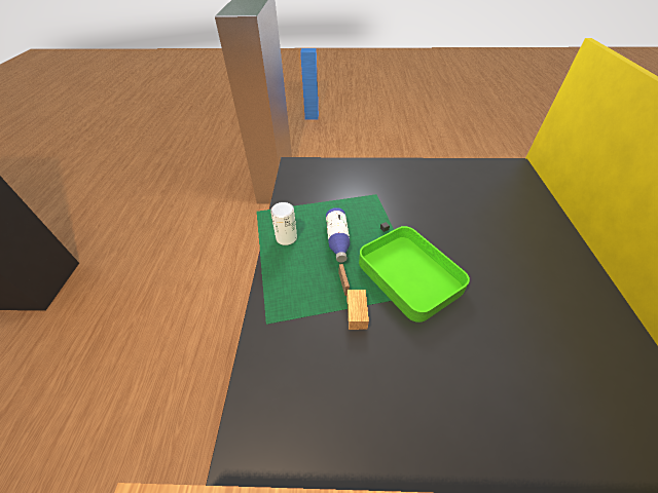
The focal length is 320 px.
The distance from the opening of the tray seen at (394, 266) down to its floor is 43 mm.
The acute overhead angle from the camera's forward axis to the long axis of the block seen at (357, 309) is 0 degrees.
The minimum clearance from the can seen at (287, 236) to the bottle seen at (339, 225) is 95 mm.
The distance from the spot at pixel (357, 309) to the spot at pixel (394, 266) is 204 mm.
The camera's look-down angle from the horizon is 47 degrees.
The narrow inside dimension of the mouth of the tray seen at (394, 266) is 187 mm.
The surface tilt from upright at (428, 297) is 90 degrees.
